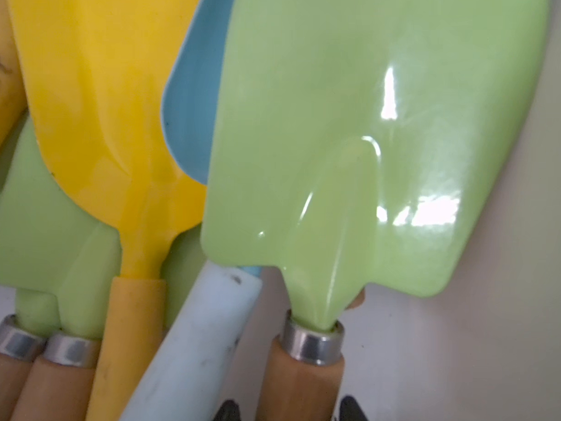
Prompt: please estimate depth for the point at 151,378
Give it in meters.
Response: 0.071

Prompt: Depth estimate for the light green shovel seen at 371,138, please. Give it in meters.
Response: 0.070

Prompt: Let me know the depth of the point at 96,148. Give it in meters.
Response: 0.105

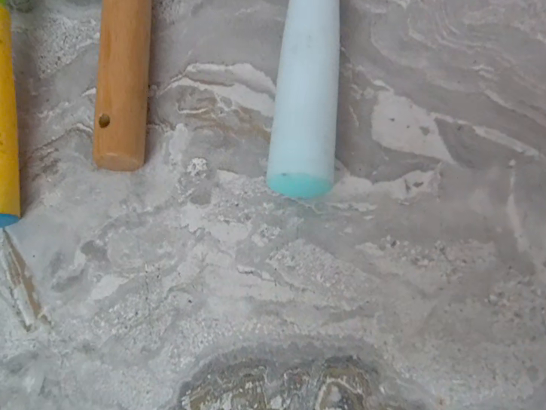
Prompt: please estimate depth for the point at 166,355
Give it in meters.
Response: 0.204

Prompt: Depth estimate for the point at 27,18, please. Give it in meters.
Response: 0.275

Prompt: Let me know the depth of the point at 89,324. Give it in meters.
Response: 0.218

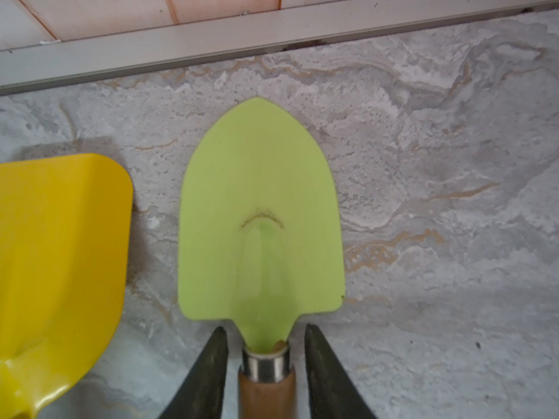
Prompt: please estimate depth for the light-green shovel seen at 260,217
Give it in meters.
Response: 0.097

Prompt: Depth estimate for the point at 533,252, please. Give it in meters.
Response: 0.122

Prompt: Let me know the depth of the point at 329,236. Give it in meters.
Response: 0.103

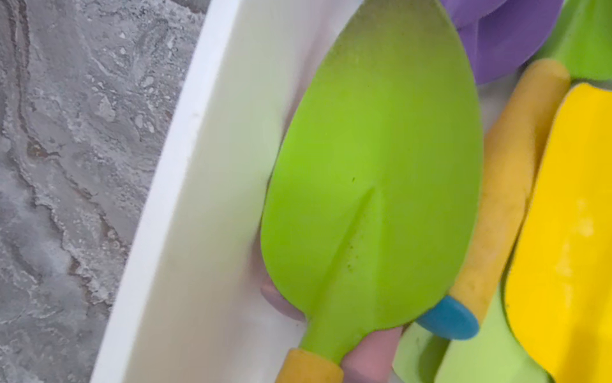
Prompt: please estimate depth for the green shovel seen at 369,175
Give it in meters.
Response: 0.119

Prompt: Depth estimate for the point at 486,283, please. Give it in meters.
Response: 0.111

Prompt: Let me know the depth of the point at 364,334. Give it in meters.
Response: 0.110

